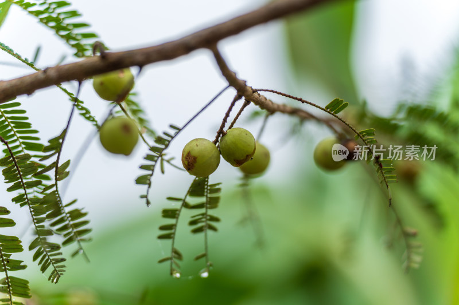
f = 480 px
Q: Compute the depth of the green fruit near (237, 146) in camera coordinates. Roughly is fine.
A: 11 inches
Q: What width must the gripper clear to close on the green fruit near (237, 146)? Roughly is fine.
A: 1 inch
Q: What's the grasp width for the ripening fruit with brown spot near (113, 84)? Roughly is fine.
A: 1 inch
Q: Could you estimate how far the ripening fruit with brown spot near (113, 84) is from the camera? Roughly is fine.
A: 11 inches
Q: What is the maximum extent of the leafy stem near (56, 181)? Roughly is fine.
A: 4 inches
